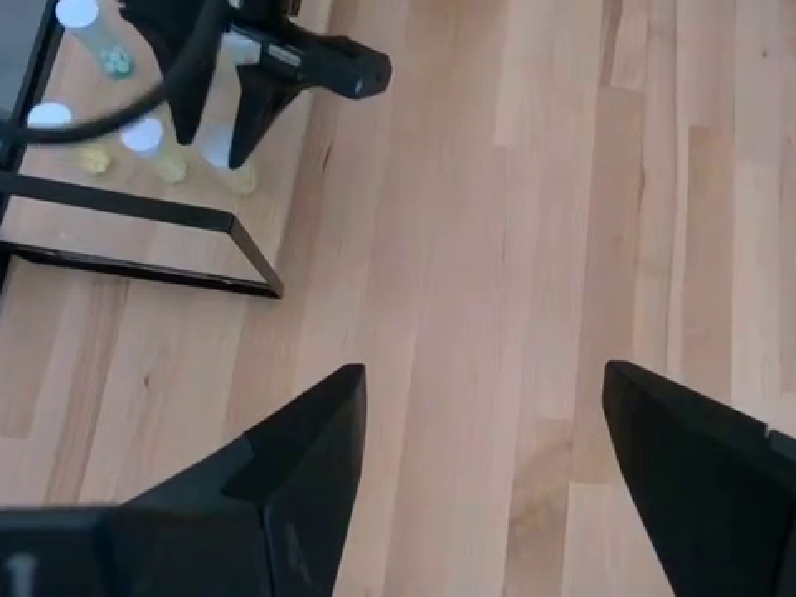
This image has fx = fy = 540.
Centering the claw on the white cap seen at (48, 115) means moving it 26.2 cm left and 4.4 cm up.
Counting only the direction the gripper points, the white cap seen at (48, 115) is ahead of the jaw tips by 26.6 cm.
